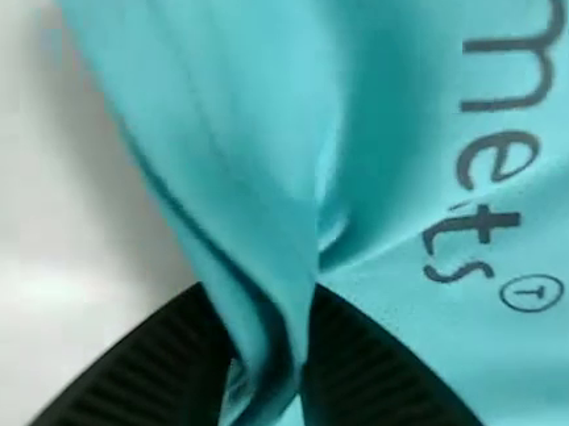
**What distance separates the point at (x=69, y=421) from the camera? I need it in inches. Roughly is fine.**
3 inches

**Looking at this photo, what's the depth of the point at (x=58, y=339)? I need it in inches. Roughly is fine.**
5 inches

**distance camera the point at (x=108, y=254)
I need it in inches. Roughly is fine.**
5 inches

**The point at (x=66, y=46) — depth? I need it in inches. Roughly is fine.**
4 inches

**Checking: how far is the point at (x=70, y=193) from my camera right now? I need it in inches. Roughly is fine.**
5 inches

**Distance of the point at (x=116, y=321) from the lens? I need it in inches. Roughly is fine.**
5 inches

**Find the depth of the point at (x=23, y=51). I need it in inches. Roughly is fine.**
4 inches

